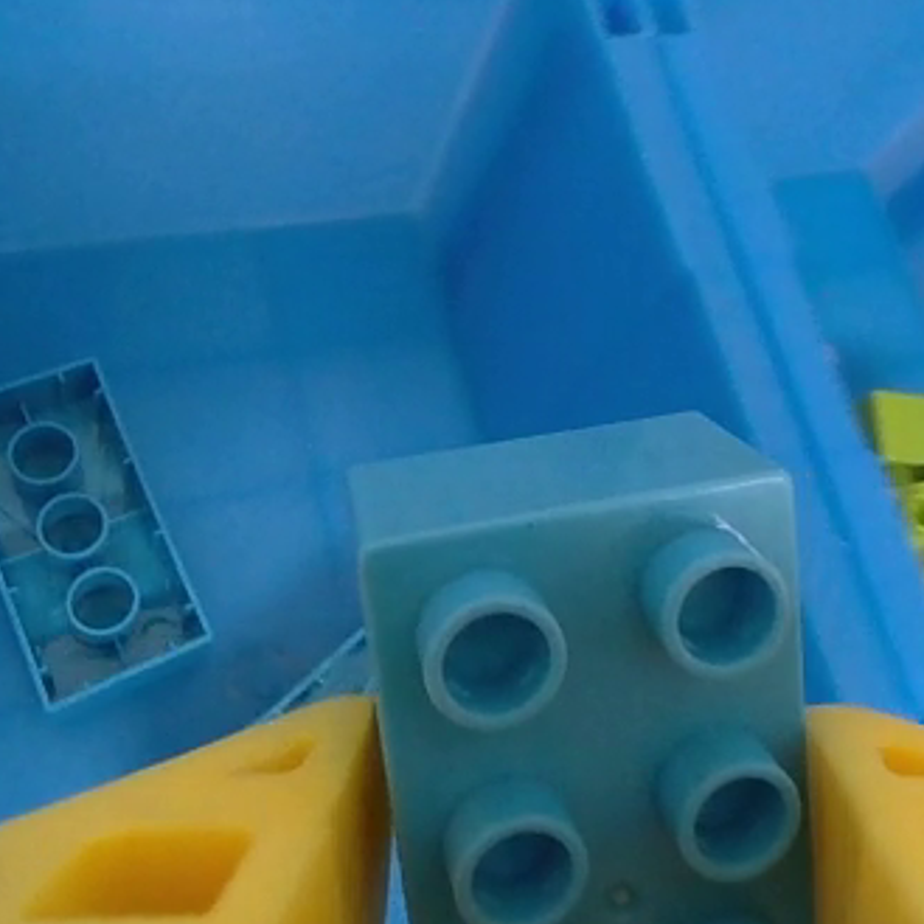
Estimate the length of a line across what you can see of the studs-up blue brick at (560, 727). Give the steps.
Physical size: about 3.1 cm
Edges: (385, 739), (800, 711)
Size in the image = sqrt((800 - 385)^2 + (739 - 711)^2) = 416 px
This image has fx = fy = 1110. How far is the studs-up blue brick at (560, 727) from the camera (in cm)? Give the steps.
Depth = focal length * physical size / size in the image = 1110 * 3.1 / 416 = 8.3 cm
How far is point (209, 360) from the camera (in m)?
0.256
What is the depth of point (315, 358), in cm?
26.6
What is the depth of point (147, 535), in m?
0.228
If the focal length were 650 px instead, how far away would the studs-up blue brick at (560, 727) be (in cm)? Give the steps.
Depth = focal length * physical size / size in the image = 650 * 3.1 / 416 = 4.8 cm
